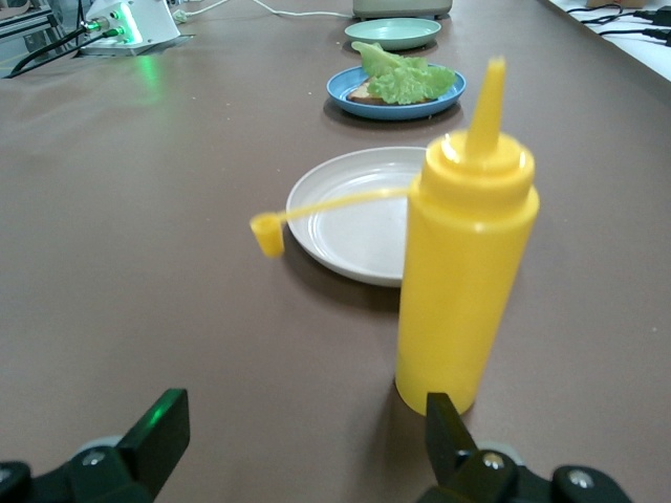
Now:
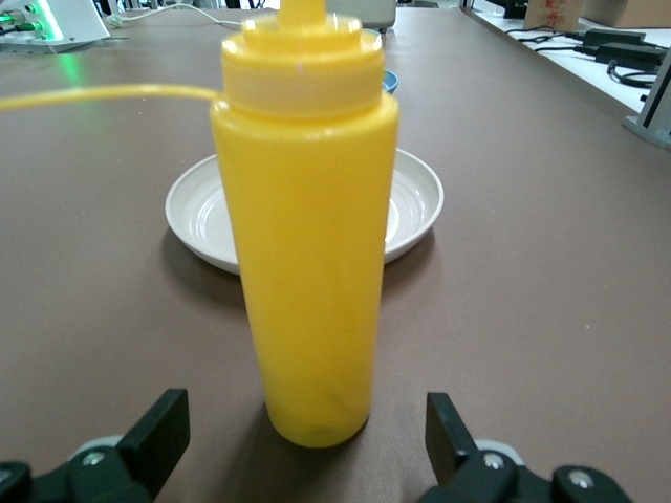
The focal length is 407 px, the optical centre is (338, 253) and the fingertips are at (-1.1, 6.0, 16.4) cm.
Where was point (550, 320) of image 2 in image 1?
[620, 322]
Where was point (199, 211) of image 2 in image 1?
[314, 219]
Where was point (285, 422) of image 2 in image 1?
[416, 400]
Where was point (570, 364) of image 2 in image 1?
[638, 361]
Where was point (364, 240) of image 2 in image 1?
[500, 291]
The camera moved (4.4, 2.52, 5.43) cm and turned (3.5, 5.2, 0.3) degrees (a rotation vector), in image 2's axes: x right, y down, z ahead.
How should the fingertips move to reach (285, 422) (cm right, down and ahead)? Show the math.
In image 1: (416, 400)
Lens distortion: small
With the camera's turn undone = (416, 400) rotated by (-3.5, -5.2, -0.3) degrees = (381, 426)
Disparity in x = 381 - 285 = 96 px
Pixels from centre = 381 - 338 = 43 px
Depth = (focal length × move right - pixels from centre × move ahead) / disparity = (407 × 4.4 - 43 × 5.43) / 96 = (1790.8 - 233.49) / 96 = 1557.31 / 96 = 16.2 cm
Right of the camera = (x - centre x) × depth / focal length = (285 - 338) × 16.2 / 407 = -2.1 cm
Down from the camera = (y - centre y) × depth / focal length = (422 - 253) × 16.2 / 407 = 6.7 cm
From the fingertips = (right, down, depth) - fingertips = (-2.1, 6.7, 16.2) - (-1.1, 6.0, 16.4) = (-1.0, 0.7, -0.2) cm
If I closed now, would that point be between the fingertips? yes
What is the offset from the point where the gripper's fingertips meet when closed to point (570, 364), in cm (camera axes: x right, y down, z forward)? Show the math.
In image 1: (638, 361)
Lens distortion: small
With the camera's turn undone = (638, 361) rotated by (-3.5, -5.2, -0.3) degrees = (590, 379)
Disparity in x = 590 - 570 = 20 px
Pixels from centre = 590 - 338 = 252 px
Depth = (focal length × move right - pixels from centre × move ahead) / disparity = (407 × 4.4 - 252 × 5.43) / 20 = (1790.8 - 1368.36) / 20 = 422.44 / 20 = 21.1 cm
Right of the camera = (x - centre x) × depth / focal length = (570 - 338) × 21.1 / 407 = 12.0 cm
Down from the camera = (y - centre y) × depth / focal length = (364 - 253) × 21.1 / 407 = 5.8 cm
From the fingertips = (right, down, depth) - fingertips = (12.0, 5.8, 21.1) - (-1.1, 6.0, 16.4) = (13.1, -0.2, 4.7) cm
If I closed now, would that point be between the fingertips? no
